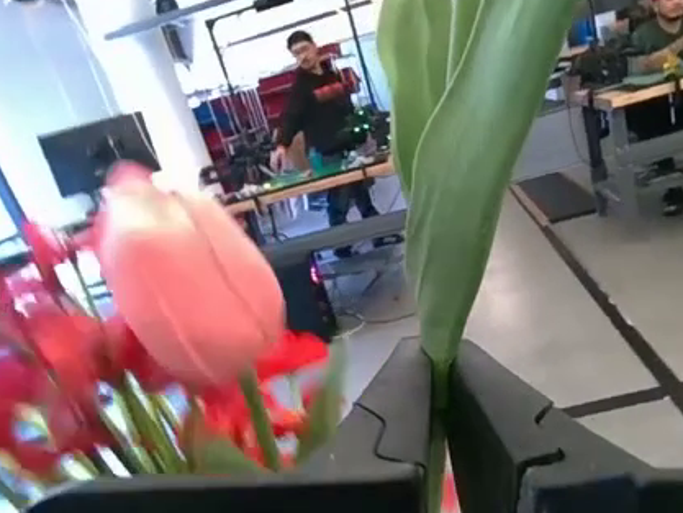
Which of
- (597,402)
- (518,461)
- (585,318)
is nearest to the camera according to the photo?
(518,461)

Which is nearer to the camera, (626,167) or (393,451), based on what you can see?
(393,451)

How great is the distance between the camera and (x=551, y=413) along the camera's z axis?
0.07 m

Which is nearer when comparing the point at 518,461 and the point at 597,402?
the point at 518,461

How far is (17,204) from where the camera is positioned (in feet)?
15.10

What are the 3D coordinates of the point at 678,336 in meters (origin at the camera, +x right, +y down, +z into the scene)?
(1.362, 0.324, 1.998)

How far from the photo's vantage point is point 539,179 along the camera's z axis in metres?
4.47

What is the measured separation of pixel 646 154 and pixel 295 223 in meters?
2.04

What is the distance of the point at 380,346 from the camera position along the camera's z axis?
2.73 metres

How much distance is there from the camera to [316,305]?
2.99m

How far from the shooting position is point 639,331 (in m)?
2.12

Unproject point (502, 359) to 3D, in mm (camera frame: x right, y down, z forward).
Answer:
(708, 454, 2266)

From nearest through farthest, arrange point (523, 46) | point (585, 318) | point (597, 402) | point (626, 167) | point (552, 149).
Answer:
point (523, 46) → point (597, 402) → point (585, 318) → point (626, 167) → point (552, 149)

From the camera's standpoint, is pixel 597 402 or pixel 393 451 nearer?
pixel 393 451

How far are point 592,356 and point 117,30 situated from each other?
4.90 metres

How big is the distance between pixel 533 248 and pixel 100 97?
3.97m

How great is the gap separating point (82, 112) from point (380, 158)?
10.424ft

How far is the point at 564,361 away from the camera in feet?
6.89

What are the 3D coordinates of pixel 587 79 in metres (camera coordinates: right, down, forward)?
(1.486, -1.071, 3.090)

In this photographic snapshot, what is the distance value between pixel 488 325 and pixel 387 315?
64.6cm

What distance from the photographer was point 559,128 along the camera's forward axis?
13.715 feet

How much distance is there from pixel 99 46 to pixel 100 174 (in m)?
2.37

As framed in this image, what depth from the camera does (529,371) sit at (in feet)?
6.91
